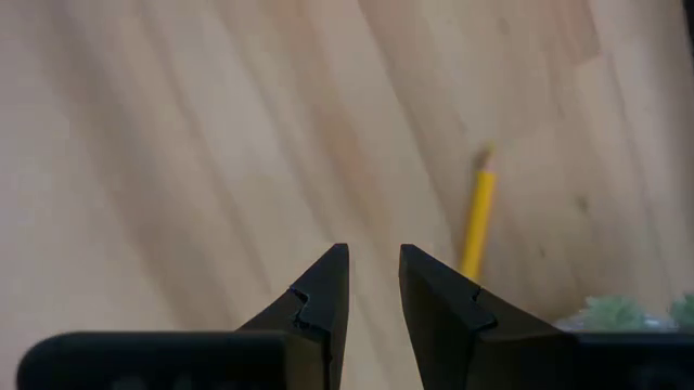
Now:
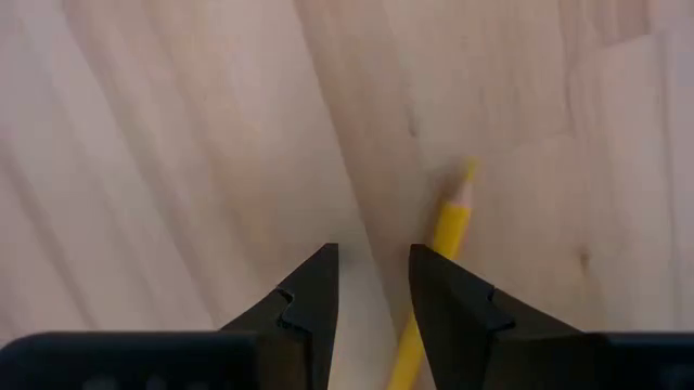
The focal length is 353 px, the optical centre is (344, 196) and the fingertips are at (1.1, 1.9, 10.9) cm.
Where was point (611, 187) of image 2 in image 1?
[594, 157]
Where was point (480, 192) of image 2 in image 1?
[504, 164]
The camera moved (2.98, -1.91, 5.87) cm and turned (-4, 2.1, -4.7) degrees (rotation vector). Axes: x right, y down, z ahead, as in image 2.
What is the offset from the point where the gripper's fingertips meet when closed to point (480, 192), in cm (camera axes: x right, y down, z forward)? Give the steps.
Same point in image 1: (504, 164)
Lens distortion: small
Without the rotation = (504, 164) rotated by (4, -2.1, 4.7) degrees = (493, 152)
Disparity in y = 152 - 192 = -40 px
Pixels from centre = 152 - 196 = -44 px
Depth = (focal length * move down - pixels from centre * move ahead) / disparity = (353 * (-1.91) - (-44) * 5.87) / (-40) = (-674.23 - (-258.28)) / (-40) = -415.95 / (-40) = 10.4 cm
Right of the camera = (x - centre x) * depth / focal length = (480 - 344) * 10.4 / 353 = 4.0 cm
Down from the camera = (y - centre y) * depth / focal length = (192 - 196) * 10.4 / 353 = -0.1 cm
Offset = (right, down, depth) - fingertips = (4.0, -0.1, 10.4) - (1.1, 1.9, 10.9) = (2.9, -2.0, -0.5) cm
Between the fingers? no
